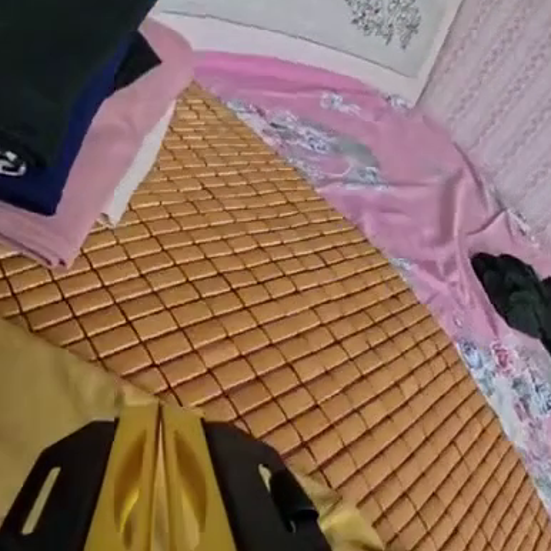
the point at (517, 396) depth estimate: 62 cm
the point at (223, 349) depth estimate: 37 cm
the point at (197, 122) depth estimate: 69 cm
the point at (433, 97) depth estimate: 158 cm
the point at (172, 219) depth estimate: 47 cm
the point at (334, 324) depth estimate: 47 cm
